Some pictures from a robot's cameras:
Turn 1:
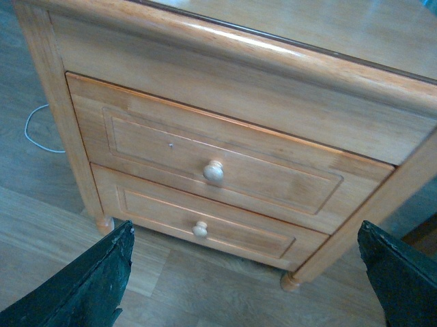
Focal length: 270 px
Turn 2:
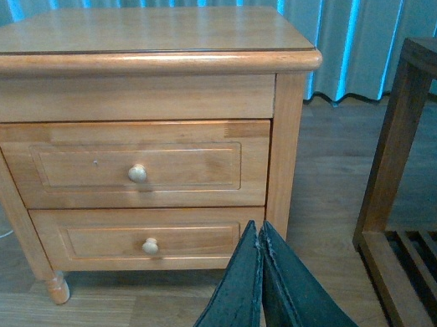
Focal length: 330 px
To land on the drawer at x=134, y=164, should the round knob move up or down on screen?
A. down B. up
B
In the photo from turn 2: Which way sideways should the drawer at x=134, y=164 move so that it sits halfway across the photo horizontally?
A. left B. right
B
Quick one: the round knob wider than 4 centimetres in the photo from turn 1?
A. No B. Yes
A
